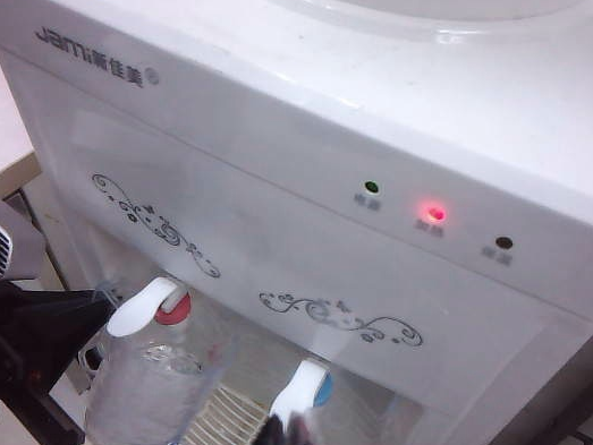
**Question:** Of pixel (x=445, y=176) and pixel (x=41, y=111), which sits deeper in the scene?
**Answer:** pixel (x=41, y=111)

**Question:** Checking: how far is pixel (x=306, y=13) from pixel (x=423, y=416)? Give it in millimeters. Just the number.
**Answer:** 197

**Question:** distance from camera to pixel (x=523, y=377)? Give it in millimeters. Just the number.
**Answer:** 201

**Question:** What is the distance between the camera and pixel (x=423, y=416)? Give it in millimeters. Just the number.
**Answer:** 257

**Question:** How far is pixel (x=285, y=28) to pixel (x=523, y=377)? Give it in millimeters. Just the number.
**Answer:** 164

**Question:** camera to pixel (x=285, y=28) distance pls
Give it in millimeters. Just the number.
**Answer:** 194

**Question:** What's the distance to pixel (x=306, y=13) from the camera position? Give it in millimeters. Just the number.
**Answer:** 201

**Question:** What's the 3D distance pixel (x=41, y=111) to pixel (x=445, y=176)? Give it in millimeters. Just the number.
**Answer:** 208

